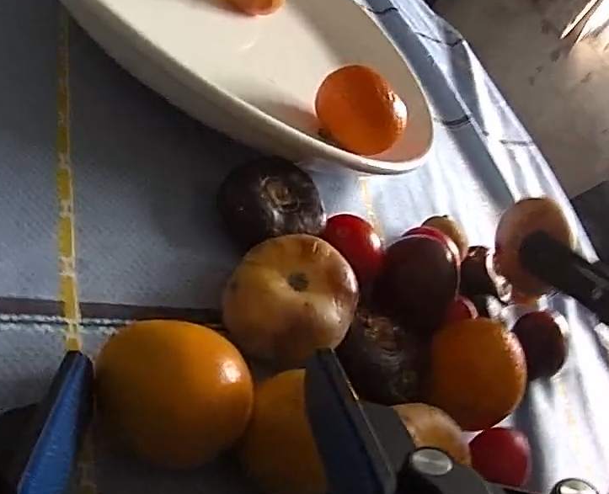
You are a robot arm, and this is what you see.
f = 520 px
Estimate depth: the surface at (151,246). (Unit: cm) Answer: 16.6
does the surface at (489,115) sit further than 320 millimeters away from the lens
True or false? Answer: true
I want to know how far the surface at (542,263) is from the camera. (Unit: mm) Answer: 212
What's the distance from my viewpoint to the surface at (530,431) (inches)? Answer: 9.9
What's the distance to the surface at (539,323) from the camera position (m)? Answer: 0.274
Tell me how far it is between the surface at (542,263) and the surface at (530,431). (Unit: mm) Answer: 101
